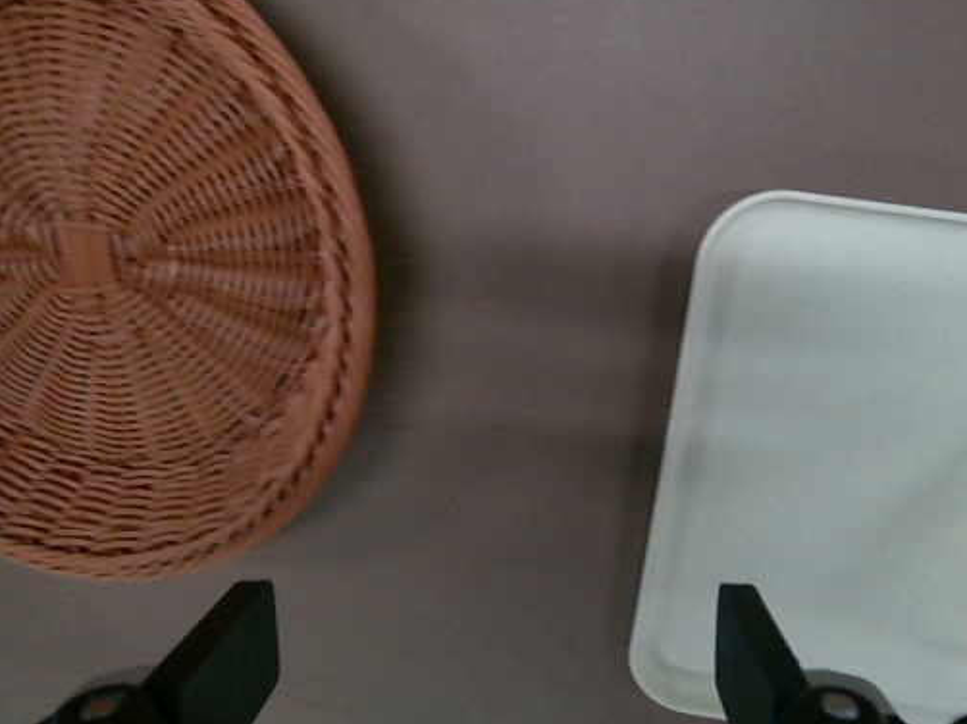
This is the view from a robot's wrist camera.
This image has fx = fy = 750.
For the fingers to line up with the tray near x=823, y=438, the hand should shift 13cm right.
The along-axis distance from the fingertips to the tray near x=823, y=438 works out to 18cm.
